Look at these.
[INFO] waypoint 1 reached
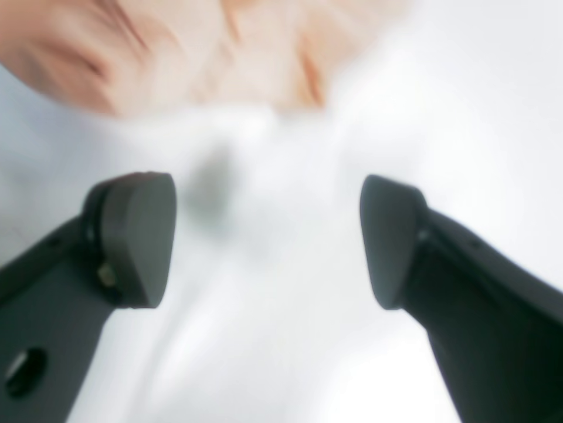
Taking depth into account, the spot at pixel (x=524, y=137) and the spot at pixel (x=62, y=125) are 37.8 cm apart.
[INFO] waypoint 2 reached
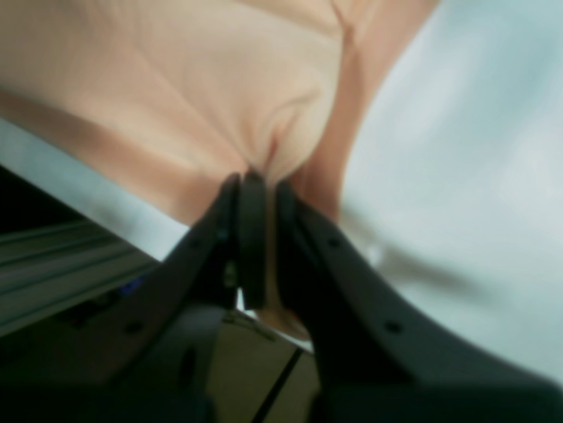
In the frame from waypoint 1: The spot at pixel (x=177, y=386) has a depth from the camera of 22.0 cm.
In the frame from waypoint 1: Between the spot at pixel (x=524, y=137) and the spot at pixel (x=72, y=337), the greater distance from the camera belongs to the spot at pixel (x=524, y=137).
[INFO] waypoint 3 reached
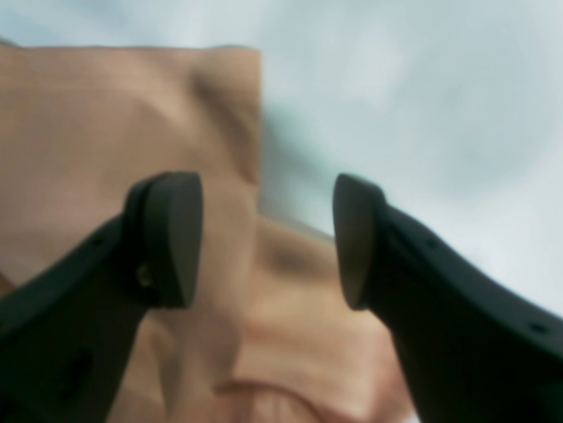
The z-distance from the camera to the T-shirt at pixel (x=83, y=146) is 15.6 cm.
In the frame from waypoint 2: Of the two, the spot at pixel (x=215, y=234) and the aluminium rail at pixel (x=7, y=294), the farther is the aluminium rail at pixel (x=7, y=294).
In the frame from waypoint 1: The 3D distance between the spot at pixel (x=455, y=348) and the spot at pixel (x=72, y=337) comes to 8.2 cm.
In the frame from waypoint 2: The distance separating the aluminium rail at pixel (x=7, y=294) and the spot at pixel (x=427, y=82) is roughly 31.1 cm.
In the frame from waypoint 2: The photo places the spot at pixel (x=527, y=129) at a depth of 13.5 cm.
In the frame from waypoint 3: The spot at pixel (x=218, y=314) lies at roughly 17.7 cm from the camera.
